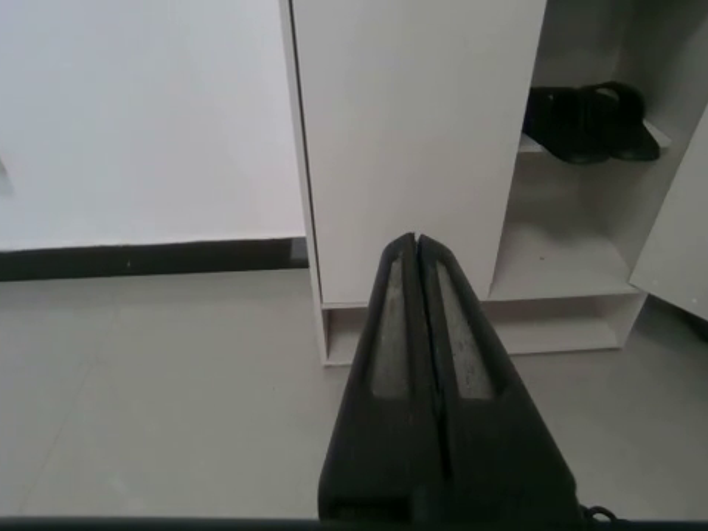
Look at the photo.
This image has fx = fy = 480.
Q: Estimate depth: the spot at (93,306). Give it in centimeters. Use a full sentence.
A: The distance between the lens and the spot at (93,306) is 89.8 cm.
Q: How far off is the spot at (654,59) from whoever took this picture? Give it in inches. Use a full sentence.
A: The camera is separated from the spot at (654,59) by 25.2 in.
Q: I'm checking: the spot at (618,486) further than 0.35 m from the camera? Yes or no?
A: yes
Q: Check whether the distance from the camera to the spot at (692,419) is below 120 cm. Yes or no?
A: yes
